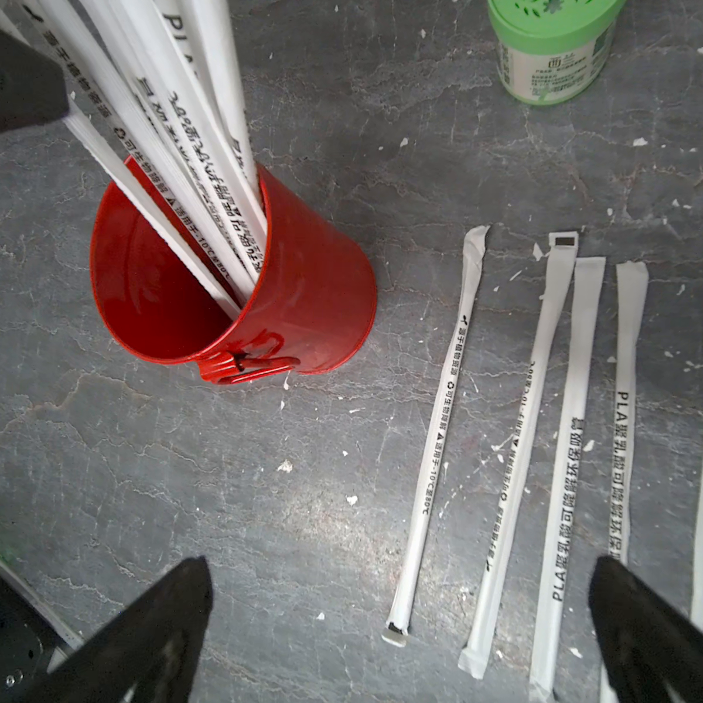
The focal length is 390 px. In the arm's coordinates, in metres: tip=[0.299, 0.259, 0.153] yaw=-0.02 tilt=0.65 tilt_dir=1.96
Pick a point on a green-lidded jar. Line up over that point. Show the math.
Green-lidded jar: pixel (553, 50)
Going straight down, the gripper lands at: (477, 476)
Error right in the image ≈ 0.045 m
Error up in the image ≈ 0.199 m
Image right, in the arm's axes = (cos(yaw), sin(yaw)) = (cos(-0.02), sin(-0.02)) = (1.000, -0.020)
Image up, in the arm's axes = (-sin(yaw), cos(yaw)) = (0.020, 1.000)
Move = error right × image right + error up × image up = 0.045 × (1.000, -0.020) + 0.199 × (0.020, 1.000) = (0.049, 0.198) m
Target = tip + move = (0.299, 0.259) + (0.049, 0.198) = (0.348, 0.457) m
Distance to move = √(0.049² + 0.198²) = 0.204 m
Lined up before the move (within 0.02 m)? 0.204 ≥ 0.02, so no
